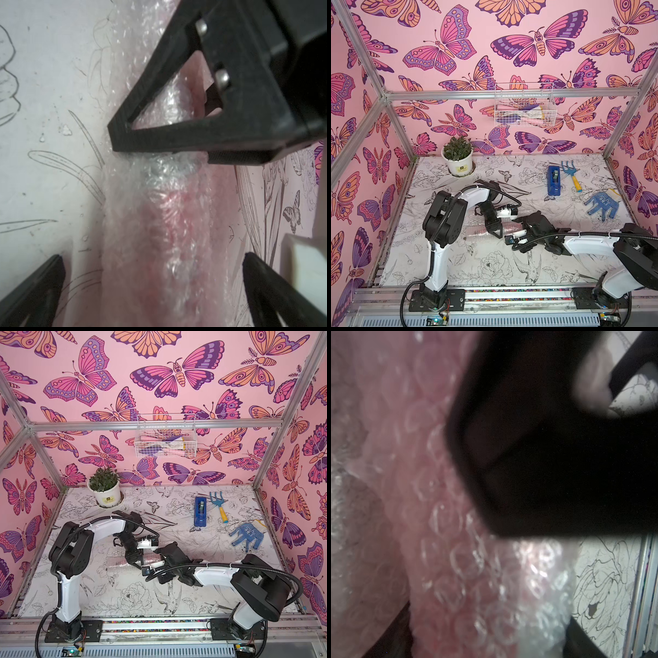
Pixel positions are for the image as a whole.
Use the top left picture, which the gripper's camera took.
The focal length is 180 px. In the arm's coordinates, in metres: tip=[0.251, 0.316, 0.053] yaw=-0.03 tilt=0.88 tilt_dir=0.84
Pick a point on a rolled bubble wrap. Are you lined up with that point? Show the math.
Rolled bubble wrap: at (159, 241)
Where the gripper would land if lowered straight down: (154, 265)
Offset right in the image ≈ -0.001 m
Offset up in the image ≈ 0.013 m
Image right, in the arm's axes = (cos(yaw), sin(yaw)) = (cos(-0.03), sin(-0.03)) = (1.000, -0.030)
Image up, in the arm's axes = (-sin(yaw), cos(yaw)) = (0.030, 1.000)
Move = offset right × image right + offset up × image up = -0.001 × (1.000, -0.030) + 0.013 × (0.030, 1.000) = (-0.001, 0.013) m
Goal = tip + move = (0.251, 0.316) + (-0.001, 0.013) = (0.250, 0.329) m
Distance to move = √((-0.001)² + 0.013²) = 0.013 m
Lined up (within 0.02 m)? 0.013 < 0.02, so yes
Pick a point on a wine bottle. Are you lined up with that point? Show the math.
Wine bottle: at (168, 209)
Where the gripper would land if lowered straight down: (154, 265)
Offset right in the image ≈ 0.001 m
Offset up in the image ≈ 0.027 m
Image right, in the arm's axes = (cos(yaw), sin(yaw)) = (cos(-0.03), sin(-0.03)) = (1.000, -0.030)
Image up, in the arm's axes = (-sin(yaw), cos(yaw)) = (0.030, 1.000)
Move = offset right × image right + offset up × image up = 0.001 × (1.000, -0.030) + 0.027 × (0.030, 1.000) = (0.002, 0.027) m
Goal = tip + move = (0.251, 0.316) + (0.002, 0.027) = (0.253, 0.343) m
Distance to move = √(0.002² + 0.027²) = 0.027 m
Lined up (within 0.02 m)? 0.027 ≥ 0.02, so no
